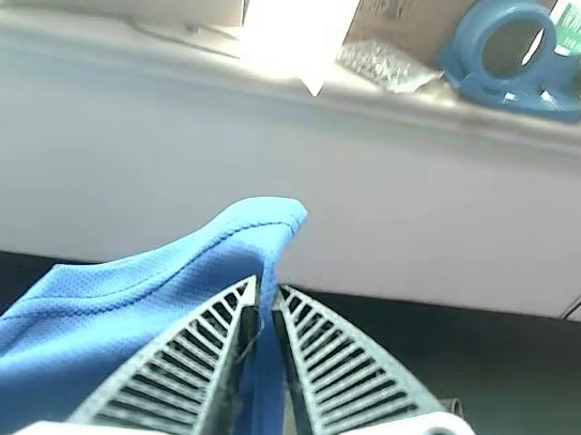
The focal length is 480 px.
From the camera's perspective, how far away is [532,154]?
0.477 metres

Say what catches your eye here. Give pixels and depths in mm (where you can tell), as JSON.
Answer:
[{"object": "blue shirt", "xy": [110, 313]}, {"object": "blue tape dispenser", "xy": [532, 56], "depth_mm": 489}]

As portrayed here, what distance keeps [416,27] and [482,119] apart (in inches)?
4.61

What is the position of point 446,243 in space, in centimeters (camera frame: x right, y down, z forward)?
(17.3, 2.8, 54.1)

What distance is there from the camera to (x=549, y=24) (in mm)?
465

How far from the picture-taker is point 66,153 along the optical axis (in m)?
0.441

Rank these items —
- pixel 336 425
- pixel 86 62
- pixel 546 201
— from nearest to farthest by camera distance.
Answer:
pixel 336 425
pixel 86 62
pixel 546 201

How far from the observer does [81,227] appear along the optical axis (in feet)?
1.615

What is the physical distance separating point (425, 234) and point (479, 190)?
0.240 feet

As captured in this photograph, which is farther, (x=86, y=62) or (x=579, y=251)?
(x=579, y=251)

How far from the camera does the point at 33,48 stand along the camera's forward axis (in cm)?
38.2

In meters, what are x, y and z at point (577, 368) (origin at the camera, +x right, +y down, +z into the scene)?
(0.335, 0.176, 0.575)

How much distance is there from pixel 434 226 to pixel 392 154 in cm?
11.1

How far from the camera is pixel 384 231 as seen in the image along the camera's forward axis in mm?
523

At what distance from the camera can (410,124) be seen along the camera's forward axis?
443 millimetres

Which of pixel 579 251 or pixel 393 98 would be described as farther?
pixel 579 251

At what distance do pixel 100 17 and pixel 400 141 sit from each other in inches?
10.92

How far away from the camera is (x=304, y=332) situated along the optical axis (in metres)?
0.111
